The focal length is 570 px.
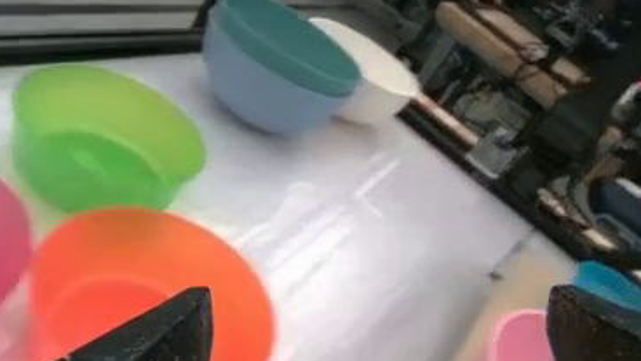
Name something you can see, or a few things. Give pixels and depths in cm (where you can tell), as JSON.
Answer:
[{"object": "white bowl", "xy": [368, 70]}, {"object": "blue bowl", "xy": [265, 102], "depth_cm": 48.2}]

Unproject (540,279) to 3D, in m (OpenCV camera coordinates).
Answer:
(0.194, 0.087, 0.486)

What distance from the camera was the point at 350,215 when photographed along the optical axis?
1.621ft

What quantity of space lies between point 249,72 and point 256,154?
70 millimetres

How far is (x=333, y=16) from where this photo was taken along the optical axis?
3568mm

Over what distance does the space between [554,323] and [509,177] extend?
0.657m

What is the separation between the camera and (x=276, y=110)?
1.602 ft

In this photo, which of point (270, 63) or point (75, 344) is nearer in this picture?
point (75, 344)

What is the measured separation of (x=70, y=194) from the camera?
319mm

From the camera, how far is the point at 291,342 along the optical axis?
342 millimetres

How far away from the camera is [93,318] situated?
0.902 feet

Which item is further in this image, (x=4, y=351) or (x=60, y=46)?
(x=60, y=46)

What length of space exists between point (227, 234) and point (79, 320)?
136 mm

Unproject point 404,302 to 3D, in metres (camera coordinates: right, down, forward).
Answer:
(0.066, 0.095, 0.434)

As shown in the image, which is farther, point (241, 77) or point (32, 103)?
point (241, 77)

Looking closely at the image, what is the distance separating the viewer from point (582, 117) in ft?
2.203

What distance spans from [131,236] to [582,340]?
24.9cm

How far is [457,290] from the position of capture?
19.18 inches
